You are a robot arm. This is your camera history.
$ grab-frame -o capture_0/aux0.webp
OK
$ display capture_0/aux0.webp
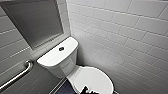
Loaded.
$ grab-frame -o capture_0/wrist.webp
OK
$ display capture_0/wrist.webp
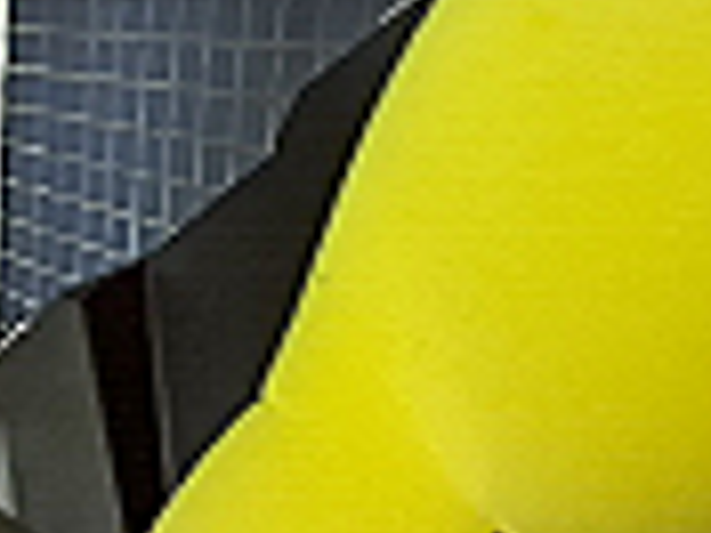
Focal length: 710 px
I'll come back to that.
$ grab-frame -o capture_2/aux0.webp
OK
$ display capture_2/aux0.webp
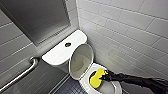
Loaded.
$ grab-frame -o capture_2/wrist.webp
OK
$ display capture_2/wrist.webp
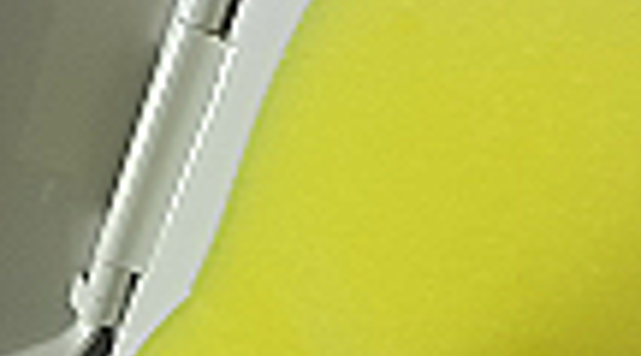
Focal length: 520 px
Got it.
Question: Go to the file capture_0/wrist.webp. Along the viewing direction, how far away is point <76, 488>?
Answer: approximately 46.1cm

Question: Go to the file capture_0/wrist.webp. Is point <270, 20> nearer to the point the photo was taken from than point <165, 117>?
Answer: yes

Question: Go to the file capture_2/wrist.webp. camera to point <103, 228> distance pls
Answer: approximately 27.9cm

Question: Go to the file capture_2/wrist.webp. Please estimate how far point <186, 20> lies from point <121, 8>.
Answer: approximately 3.0cm

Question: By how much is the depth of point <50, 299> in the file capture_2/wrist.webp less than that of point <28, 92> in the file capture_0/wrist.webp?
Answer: 68.6cm

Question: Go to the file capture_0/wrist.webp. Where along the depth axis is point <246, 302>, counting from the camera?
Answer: approximately 42.2cm

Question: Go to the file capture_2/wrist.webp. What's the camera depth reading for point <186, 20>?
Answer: approximately 24.6cm

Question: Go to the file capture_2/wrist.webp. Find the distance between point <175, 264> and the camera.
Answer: approximately 26.4cm

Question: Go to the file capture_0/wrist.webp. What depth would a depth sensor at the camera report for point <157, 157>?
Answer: approximately 82.0cm

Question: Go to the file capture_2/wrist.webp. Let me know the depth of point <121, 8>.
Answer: approximately 24.4cm

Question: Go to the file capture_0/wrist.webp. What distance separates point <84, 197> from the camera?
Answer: approximately 91.3cm

